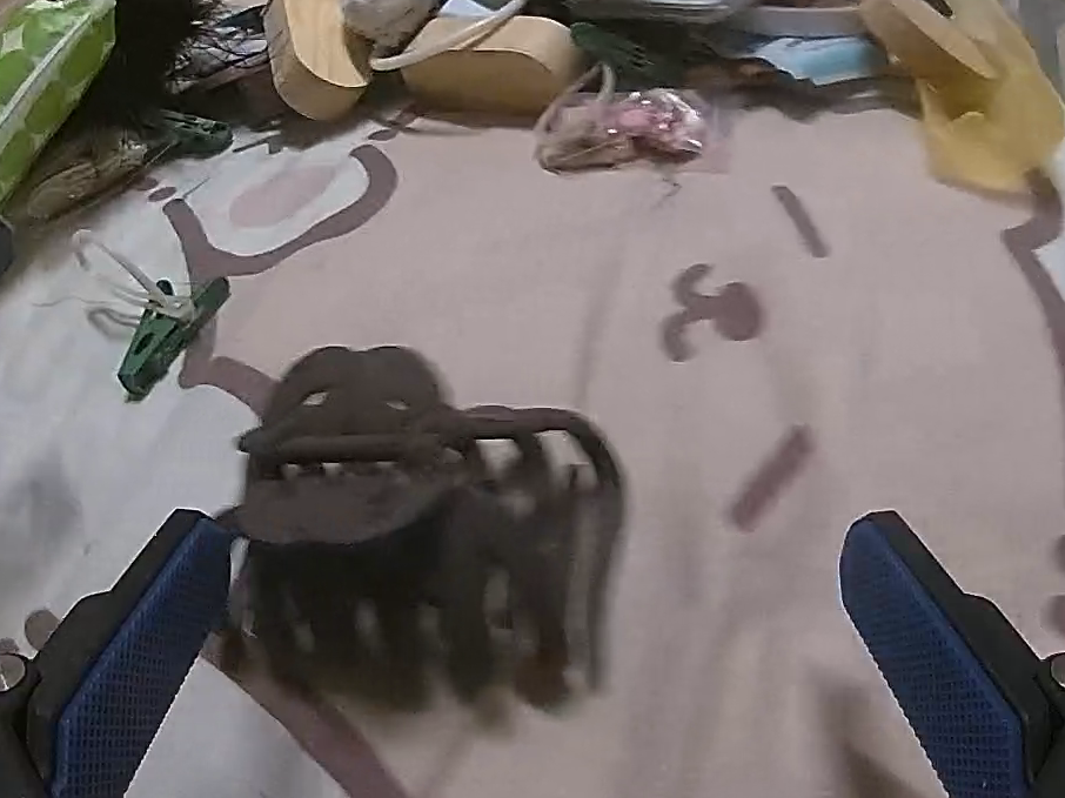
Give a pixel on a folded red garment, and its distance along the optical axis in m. folded red garment not found
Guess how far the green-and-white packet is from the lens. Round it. 0.24m
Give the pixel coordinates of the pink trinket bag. (628, 125)
